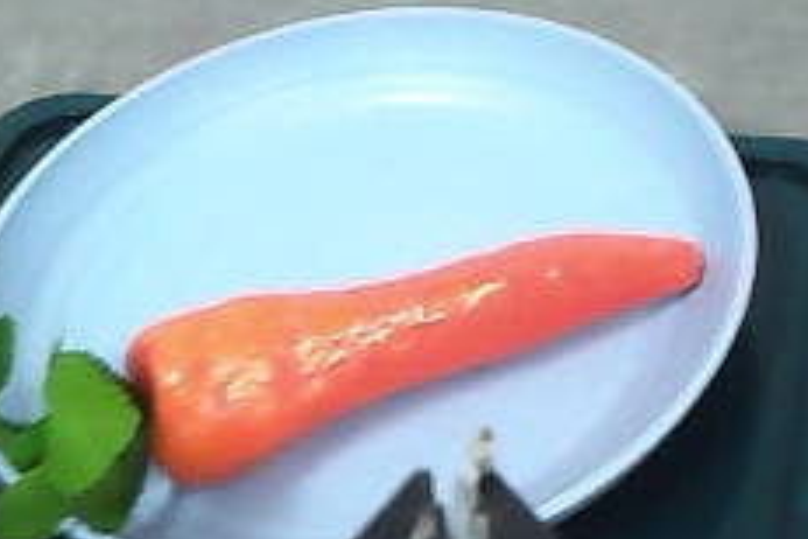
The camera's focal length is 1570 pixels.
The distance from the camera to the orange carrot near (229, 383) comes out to 13.8 inches.
